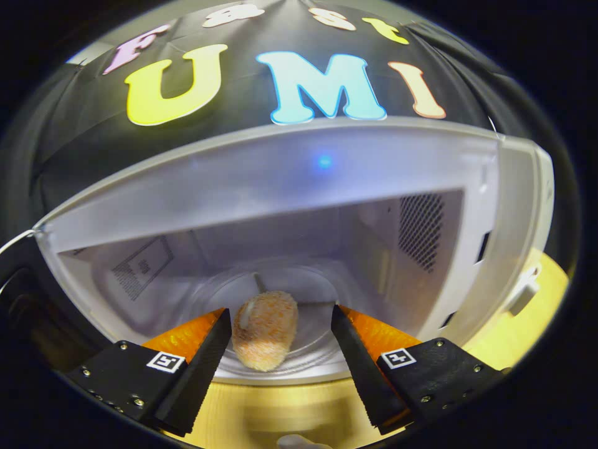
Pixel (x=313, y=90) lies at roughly 0.426 metres from the camera.
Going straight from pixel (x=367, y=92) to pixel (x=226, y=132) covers 0.430 metres.
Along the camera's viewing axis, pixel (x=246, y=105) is 0.408 metres out.
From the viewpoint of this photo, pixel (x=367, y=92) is 0.447 metres away.
